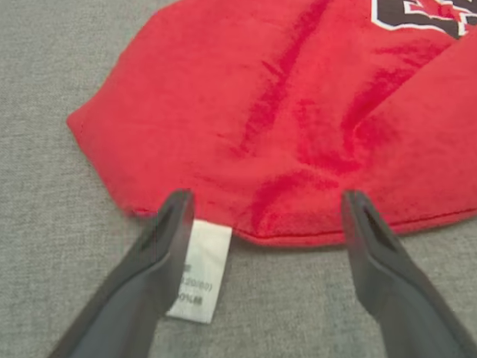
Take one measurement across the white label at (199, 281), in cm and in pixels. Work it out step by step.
True size ~ 3.2 cm
Endpoints: (188, 320), (216, 224)
Apparent size = sqrt((216 - 188)**2 + (320 - 224)**2) = 100 px
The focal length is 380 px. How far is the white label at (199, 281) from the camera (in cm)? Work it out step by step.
Depth = focal length * true size / apparent size = 380 * 3.2 / 100 = 12.2 cm
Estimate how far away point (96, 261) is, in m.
0.134
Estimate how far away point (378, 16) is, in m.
0.201
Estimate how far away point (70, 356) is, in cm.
6.1
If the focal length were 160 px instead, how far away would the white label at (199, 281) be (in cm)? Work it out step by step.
Depth = focal length * true size / apparent size = 160 * 3.2 / 100 = 5.1 cm
